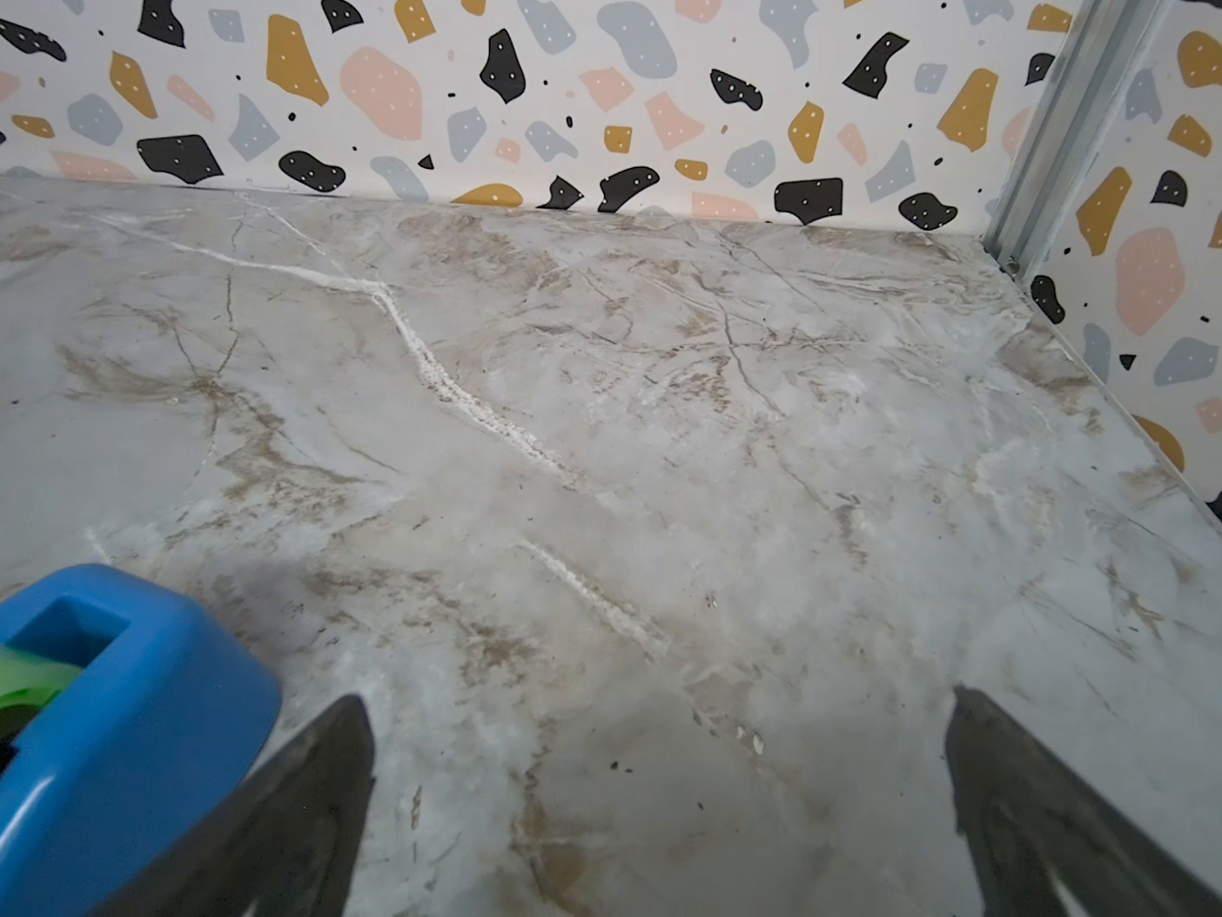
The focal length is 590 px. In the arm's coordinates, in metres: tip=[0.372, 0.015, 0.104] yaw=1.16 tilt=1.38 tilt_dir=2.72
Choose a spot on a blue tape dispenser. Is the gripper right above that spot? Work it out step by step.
Blue tape dispenser: at (65, 731)
Spot straight below the gripper: (641, 902)
Gap right in the picture ~ -0.122 m
Gap up in the picture ~ 0.010 m
Picture right, in the arm's axes = (cos(yaw), sin(yaw)) = (cos(1.16), sin(1.16)) = (0.399, 0.917)
Picture up, in the arm's axes = (-sin(yaw), cos(yaw)) = (-0.917, 0.399)
Move = gap right * picture right + gap up * picture up = -0.122 * (0.399, 0.917) + 0.010 * (-0.917, 0.399) = (-0.058, -0.108) m
New position = tip + move = (0.372, 0.015) + (-0.058, -0.108) = (0.314, -0.093) m
Length of the move = sqrt((-0.058)**2 + (-0.108)**2) = 0.123 m
Lined up (within 0.02 m)? 0.123 >= 0.02, so no
